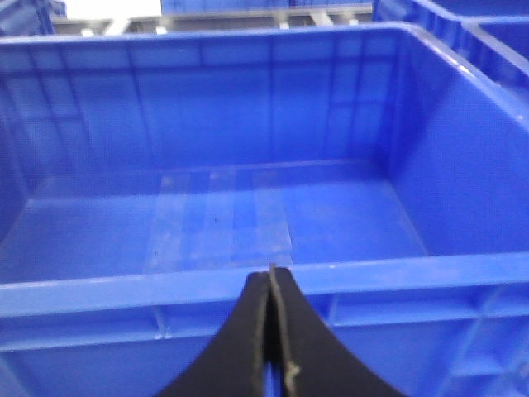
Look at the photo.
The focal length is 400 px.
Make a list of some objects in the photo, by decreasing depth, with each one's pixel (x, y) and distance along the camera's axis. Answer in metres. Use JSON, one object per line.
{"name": "blue plastic bin", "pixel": [17, 17], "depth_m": 0.515}
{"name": "blue plastic bin", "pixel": [143, 181], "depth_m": 0.446}

